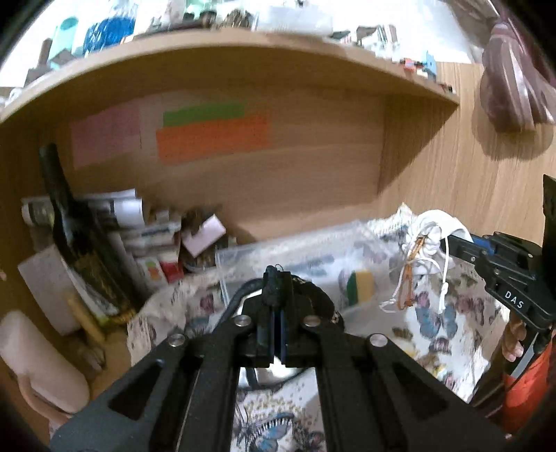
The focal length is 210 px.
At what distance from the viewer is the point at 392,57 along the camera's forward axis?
0.20m

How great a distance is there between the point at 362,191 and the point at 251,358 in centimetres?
54.4

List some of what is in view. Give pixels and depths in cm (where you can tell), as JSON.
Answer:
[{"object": "dark bottle", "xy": [68, 225]}, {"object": "wooden shelf", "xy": [243, 62], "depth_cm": 17.9}, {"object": "clear plastic bag", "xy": [295, 257]}, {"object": "yellow-green sponge", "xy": [361, 284], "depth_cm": 28.9}, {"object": "butterfly-print cloth", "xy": [434, 330], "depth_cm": 22.6}]

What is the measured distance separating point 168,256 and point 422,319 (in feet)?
1.34

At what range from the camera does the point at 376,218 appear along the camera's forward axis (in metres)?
0.58

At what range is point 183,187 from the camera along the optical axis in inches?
14.22

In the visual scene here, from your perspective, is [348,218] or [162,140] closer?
[162,140]

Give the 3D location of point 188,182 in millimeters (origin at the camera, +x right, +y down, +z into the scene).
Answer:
(-164, -77, 361)

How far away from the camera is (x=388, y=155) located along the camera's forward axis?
1.589 ft

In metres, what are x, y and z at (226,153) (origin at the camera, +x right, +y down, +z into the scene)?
(-0.093, -0.130, 0.366)

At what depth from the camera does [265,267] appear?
0.38 m

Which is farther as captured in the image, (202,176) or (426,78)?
(202,176)

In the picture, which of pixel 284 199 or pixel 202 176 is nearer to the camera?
pixel 202 176

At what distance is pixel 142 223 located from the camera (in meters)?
0.25

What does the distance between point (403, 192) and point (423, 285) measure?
0.814ft

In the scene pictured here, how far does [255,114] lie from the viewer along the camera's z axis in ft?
1.15

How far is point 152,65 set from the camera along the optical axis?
5.06 inches

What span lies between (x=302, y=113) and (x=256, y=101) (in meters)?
0.10
